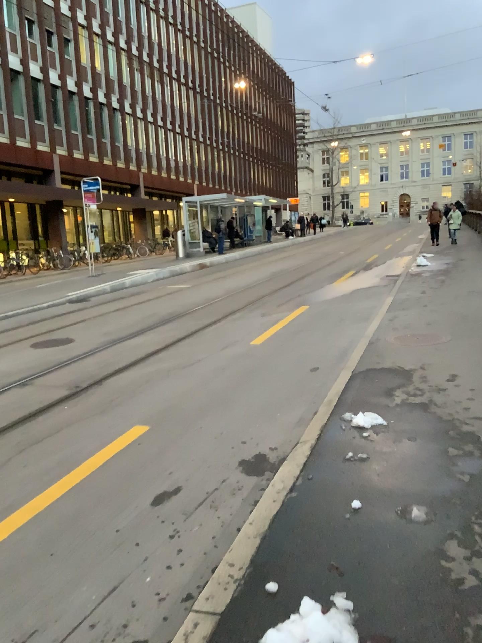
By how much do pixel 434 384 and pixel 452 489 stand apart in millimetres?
1904

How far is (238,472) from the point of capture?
3.53 metres

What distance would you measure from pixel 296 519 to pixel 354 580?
1.79 feet

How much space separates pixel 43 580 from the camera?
2.59 meters

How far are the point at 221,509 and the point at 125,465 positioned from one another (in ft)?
3.30

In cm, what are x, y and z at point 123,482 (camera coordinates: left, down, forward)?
(77, 110, 353)

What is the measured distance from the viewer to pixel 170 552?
2707 mm

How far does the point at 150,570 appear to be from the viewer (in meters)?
2.59

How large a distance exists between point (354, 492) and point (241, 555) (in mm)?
773

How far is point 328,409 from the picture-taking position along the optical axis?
4.27 meters

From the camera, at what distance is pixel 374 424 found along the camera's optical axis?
3.86m

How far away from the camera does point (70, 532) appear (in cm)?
299

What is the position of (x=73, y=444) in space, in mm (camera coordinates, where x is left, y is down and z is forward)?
(1311, 1021, 4199)

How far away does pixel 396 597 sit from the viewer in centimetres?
212

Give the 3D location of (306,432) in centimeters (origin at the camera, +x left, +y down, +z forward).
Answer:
(-49, 86, 392)

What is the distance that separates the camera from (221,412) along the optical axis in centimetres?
470
